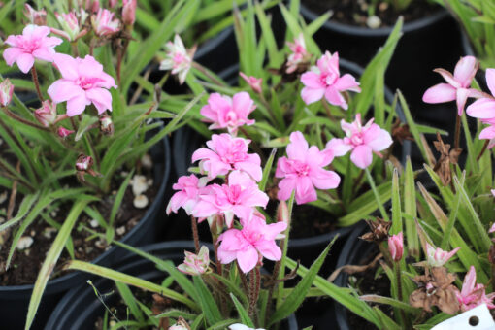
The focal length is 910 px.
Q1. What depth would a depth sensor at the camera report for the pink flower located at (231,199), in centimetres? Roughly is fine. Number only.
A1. 33

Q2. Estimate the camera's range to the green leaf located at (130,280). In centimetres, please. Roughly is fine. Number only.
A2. 39

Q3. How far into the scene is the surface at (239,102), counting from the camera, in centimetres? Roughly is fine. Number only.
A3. 41

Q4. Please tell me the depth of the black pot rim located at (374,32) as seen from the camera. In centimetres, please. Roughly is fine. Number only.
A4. 53

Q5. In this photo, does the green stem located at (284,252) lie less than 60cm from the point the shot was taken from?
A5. Yes.

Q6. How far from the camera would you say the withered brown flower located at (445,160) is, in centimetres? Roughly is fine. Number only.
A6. 37

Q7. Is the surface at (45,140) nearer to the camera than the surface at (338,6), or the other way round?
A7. surface at (45,140)

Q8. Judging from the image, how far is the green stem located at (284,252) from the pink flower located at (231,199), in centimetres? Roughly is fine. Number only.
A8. 5

